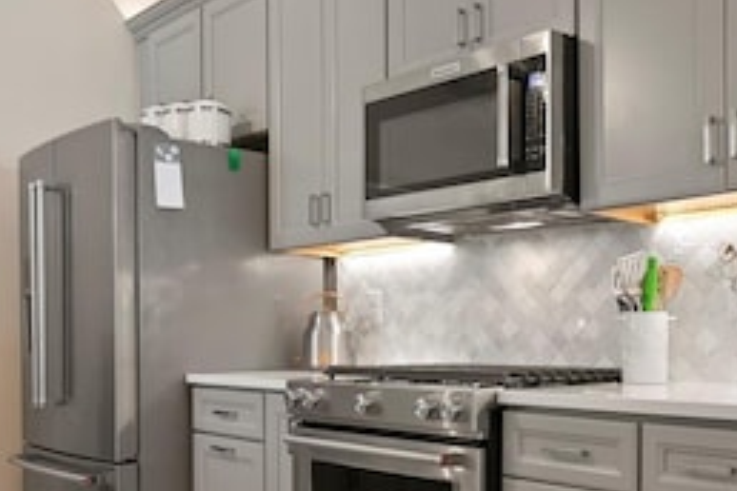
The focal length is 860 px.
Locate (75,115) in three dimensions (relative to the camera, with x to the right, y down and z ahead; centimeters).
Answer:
(-127, -56, 421)

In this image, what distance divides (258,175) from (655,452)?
86.6 inches

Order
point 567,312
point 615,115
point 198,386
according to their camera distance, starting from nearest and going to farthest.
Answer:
point 615,115 → point 567,312 → point 198,386

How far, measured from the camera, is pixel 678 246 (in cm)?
240

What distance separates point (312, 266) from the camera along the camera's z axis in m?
3.68

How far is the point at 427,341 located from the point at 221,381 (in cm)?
75

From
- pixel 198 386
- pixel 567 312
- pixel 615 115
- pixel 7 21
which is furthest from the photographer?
pixel 7 21

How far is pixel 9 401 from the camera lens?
12.8 ft

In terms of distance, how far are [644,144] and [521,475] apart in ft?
2.94

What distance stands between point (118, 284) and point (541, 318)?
1.46 meters

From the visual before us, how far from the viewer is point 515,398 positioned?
198 cm

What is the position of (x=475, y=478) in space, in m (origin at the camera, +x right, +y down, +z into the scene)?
(0.26, 0.55, 1.99)

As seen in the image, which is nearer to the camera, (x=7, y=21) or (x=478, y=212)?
(x=478, y=212)

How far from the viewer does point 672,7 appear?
211 cm

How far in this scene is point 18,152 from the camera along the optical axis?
406 cm

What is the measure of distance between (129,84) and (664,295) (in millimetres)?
2946

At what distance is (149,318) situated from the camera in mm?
3186

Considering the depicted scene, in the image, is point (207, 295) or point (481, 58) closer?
point (481, 58)

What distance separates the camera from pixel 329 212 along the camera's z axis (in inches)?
126

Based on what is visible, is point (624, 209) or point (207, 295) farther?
point (207, 295)

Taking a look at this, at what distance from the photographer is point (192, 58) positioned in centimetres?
400

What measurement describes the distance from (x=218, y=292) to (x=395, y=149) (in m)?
1.00

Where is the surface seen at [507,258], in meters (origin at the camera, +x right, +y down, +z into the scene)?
(0.49, 0.05, 2.95)
